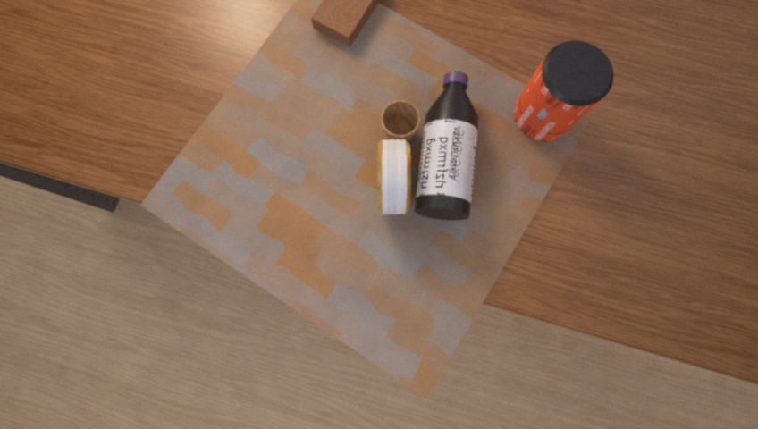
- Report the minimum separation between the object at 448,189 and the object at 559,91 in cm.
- About 5.4 cm
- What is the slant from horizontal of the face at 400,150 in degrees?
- About 27 degrees
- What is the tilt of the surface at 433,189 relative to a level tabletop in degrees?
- About 29 degrees
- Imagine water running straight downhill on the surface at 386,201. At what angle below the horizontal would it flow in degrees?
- About 55 degrees
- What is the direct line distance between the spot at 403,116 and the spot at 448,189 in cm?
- About 12.6 cm
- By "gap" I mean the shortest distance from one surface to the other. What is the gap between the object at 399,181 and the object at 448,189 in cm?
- About 0.7 cm
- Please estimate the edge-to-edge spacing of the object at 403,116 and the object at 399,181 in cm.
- About 0.6 cm
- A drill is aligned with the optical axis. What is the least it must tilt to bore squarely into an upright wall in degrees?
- About 79 degrees
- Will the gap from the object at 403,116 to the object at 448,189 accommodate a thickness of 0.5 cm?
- Yes
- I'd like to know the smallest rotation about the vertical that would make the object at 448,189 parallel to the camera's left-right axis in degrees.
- About 83 degrees
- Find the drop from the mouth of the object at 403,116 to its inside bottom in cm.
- About 4.1 cm
